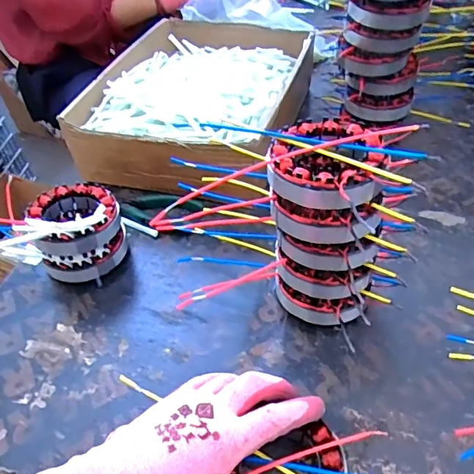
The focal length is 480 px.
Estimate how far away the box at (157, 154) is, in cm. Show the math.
Edges: (60, 114), (299, 114)
Real size ≈ 32.1 cm
Apparent size = 299 − 60 = 239 px
Distance = focal length × real size / apparent size = 480 × 32.1 / 239 = 64.5 cm
